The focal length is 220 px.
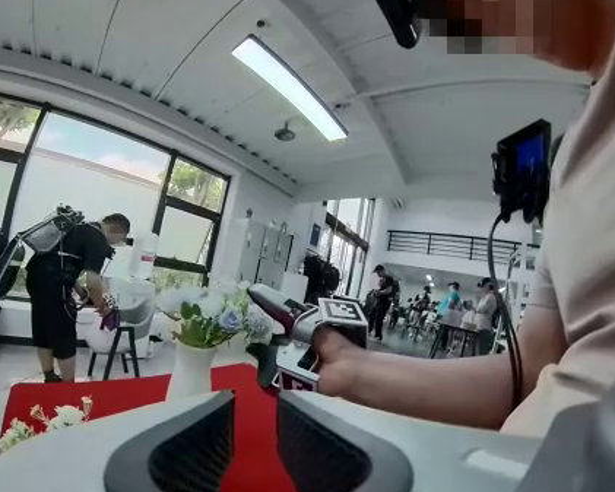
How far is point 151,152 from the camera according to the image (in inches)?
94.30

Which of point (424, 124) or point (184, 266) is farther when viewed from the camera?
point (184, 266)

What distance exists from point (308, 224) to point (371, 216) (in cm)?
159.8

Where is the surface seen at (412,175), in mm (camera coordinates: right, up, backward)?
(1451, 978, -3004)

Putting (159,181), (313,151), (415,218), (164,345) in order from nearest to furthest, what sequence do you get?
(164,345) < (159,181) < (313,151) < (415,218)

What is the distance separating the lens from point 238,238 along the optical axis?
2.836m

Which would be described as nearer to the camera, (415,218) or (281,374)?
(281,374)

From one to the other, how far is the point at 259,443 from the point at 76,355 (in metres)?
2.458

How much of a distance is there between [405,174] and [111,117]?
11.821 feet

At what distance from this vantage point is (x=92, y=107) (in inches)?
60.76

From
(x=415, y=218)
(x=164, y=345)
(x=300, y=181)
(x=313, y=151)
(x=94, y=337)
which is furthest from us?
(x=415, y=218)

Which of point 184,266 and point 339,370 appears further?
point 184,266

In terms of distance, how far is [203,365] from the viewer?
319mm

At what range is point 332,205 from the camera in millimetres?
4810

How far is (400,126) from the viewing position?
2.217 m

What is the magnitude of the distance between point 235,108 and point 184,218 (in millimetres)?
1601

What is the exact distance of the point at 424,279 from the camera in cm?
485.7

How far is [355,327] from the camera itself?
28.6 centimetres

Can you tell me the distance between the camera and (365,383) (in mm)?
219

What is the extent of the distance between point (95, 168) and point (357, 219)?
15.974 feet

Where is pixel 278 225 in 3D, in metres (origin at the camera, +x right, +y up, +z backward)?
(-0.436, 0.317, -3.361)

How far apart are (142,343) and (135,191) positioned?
6.165 feet

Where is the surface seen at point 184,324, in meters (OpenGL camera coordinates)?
(-0.195, -0.124, -0.302)
